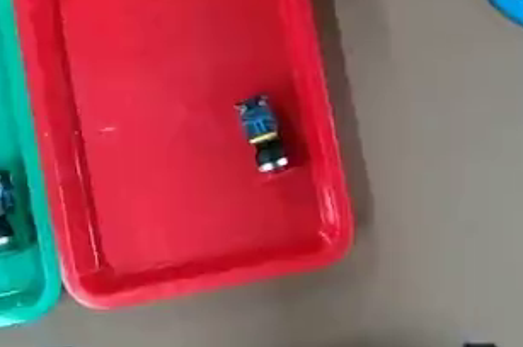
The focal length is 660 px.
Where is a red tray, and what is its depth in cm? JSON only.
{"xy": [152, 26], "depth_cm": 62.2}
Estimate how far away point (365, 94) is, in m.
0.62
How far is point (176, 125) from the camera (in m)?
0.62
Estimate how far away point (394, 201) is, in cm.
61.5
